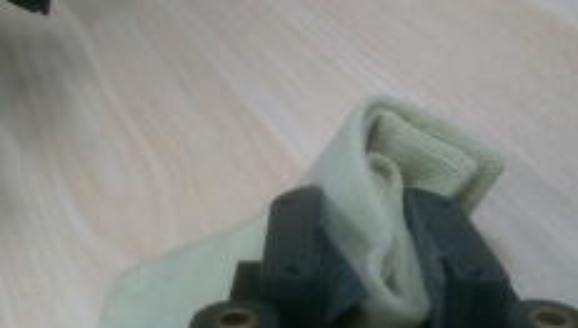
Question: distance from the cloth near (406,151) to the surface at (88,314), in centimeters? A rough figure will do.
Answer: ~10 cm

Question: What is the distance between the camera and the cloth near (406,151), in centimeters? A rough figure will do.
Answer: ~11 cm

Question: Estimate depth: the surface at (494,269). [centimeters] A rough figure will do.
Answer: ~7 cm

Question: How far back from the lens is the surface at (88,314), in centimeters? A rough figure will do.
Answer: ~15 cm

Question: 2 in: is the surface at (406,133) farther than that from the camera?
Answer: Yes

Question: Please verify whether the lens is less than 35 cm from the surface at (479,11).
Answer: Yes

